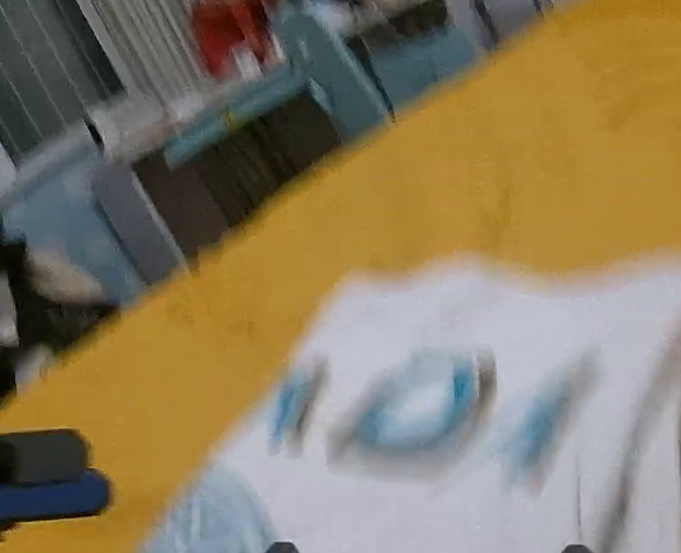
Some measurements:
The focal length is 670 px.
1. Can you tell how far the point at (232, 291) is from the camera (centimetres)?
67
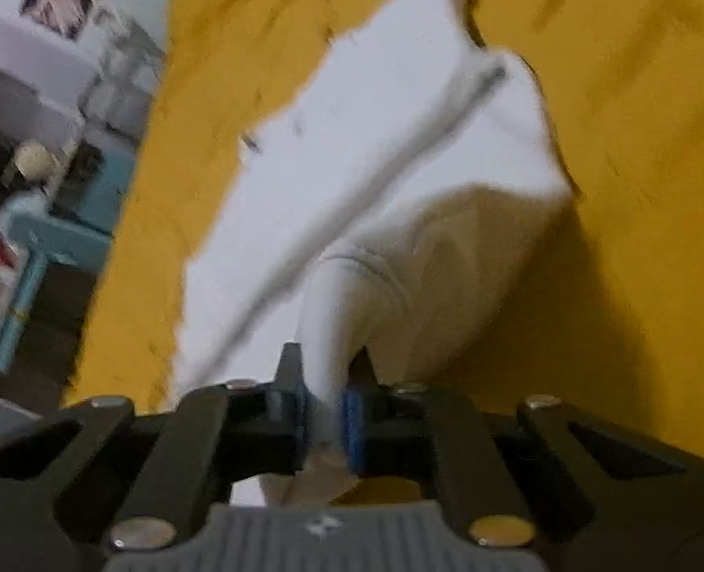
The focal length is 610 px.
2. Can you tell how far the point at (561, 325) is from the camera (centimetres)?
23
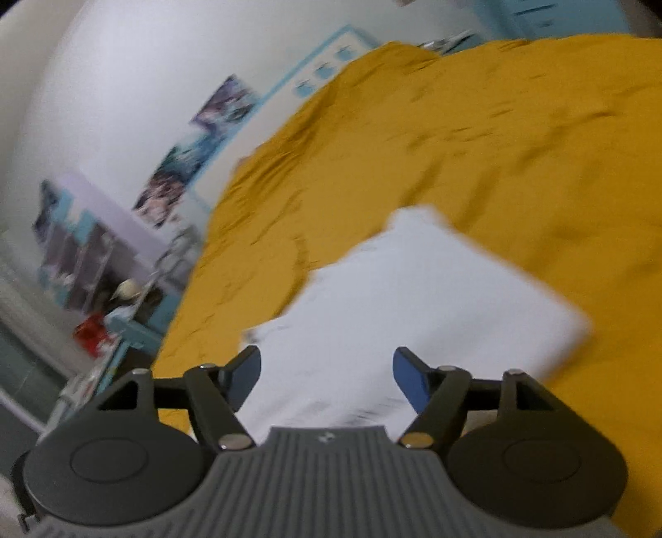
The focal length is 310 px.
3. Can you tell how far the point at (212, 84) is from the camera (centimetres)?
168
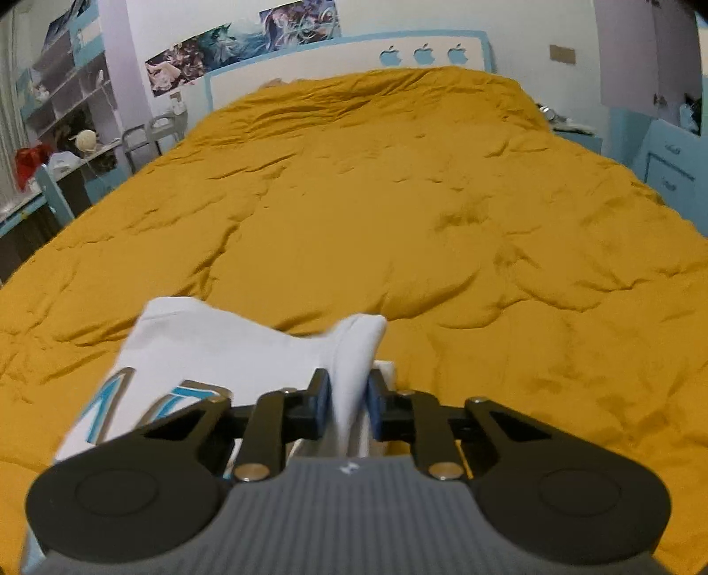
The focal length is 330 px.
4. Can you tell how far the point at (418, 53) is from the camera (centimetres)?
138
